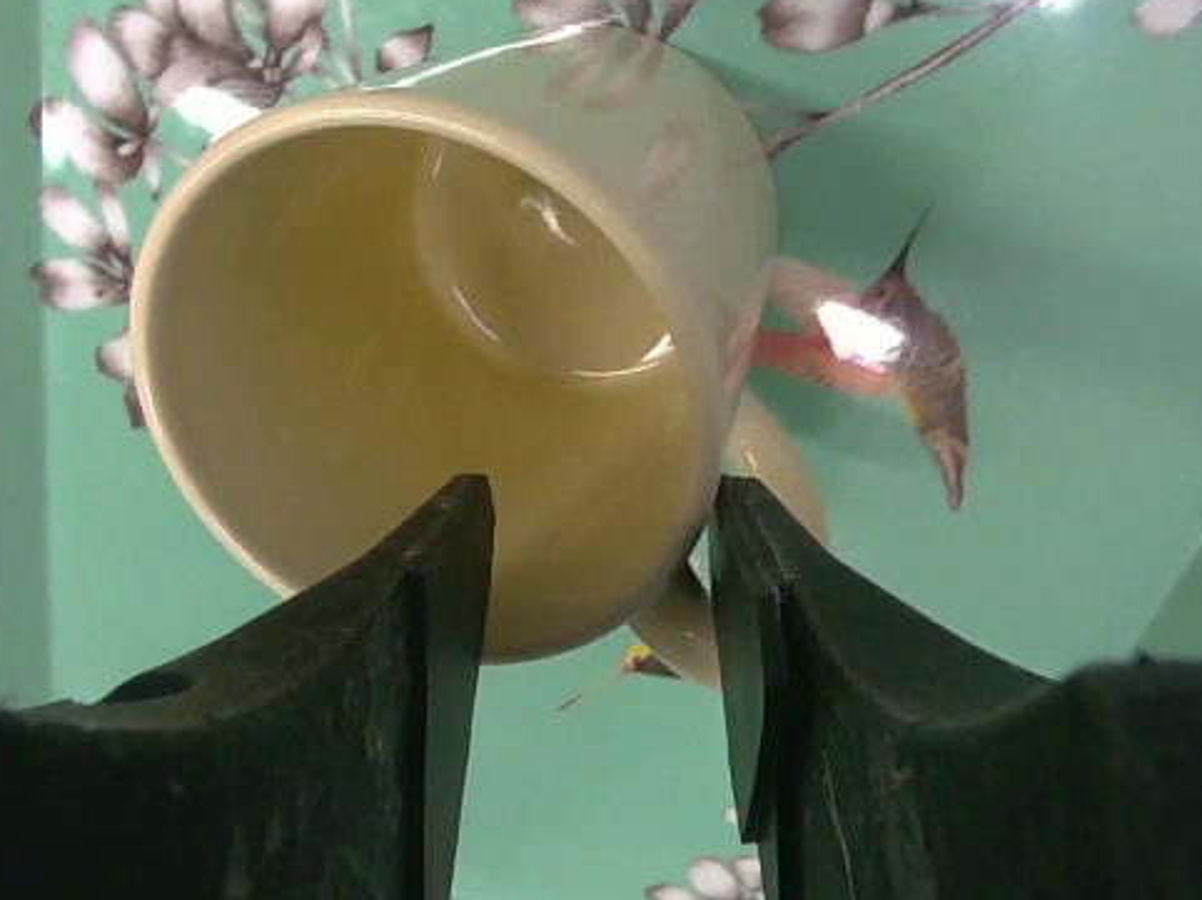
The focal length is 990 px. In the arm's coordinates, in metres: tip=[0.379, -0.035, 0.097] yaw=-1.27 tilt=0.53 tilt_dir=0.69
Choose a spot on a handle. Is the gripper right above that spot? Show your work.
Handle: at (677, 627)
Spot straight below the gripper: (671, 347)
Gap right in the picture ~ 0.012 m
Gap up in the picture ~ -0.027 m
Picture right, in the arm's axes = (cos(yaw), sin(yaw)) = (cos(-1.27), sin(-1.27)) = (0.296, -0.955)
Picture up, in the arm's axes = (-sin(yaw), cos(yaw)) = (0.955, 0.296)
Move = gap right * picture right + gap up * picture up = 0.012 * (0.296, -0.955) + (-0.027) * (0.955, 0.296) = (-0.022, -0.019) m
Goal = tip + move = (0.379, -0.035) + (-0.022, -0.019) = (0.357, -0.054) m
Length of the move = sqrt((-0.022)**2 + (-0.019)**2) = 0.029 m
Lined up (within 0.02 m)? 0.029 >= 0.02, so no
